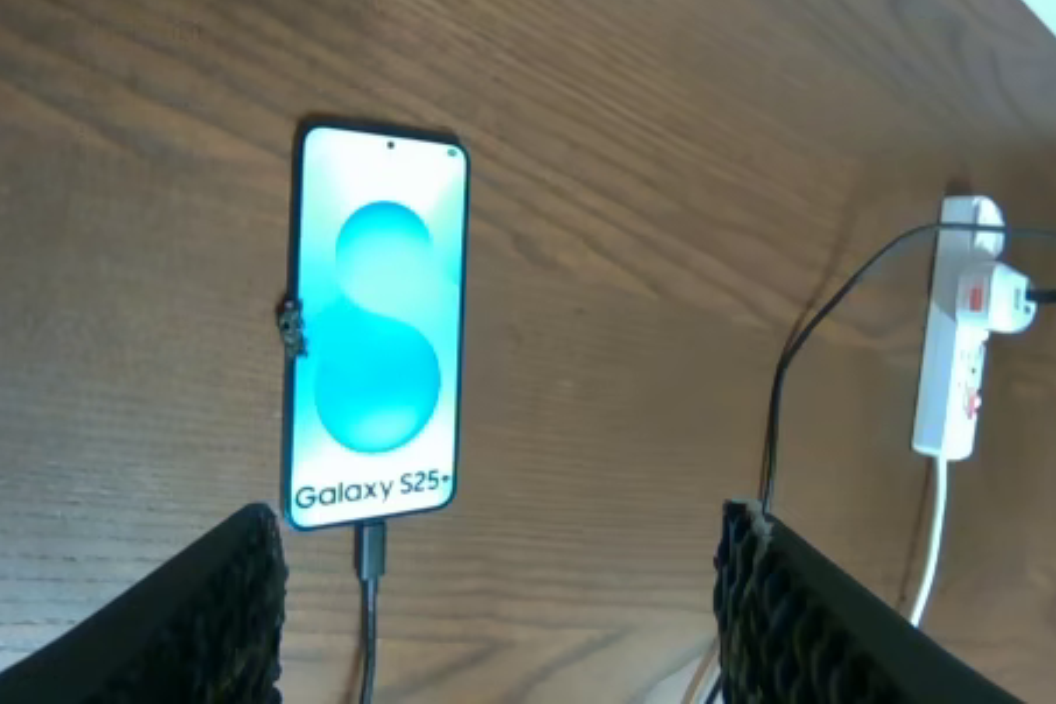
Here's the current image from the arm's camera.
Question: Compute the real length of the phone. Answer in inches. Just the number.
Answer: 6.2

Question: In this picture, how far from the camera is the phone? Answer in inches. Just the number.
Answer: 11.9

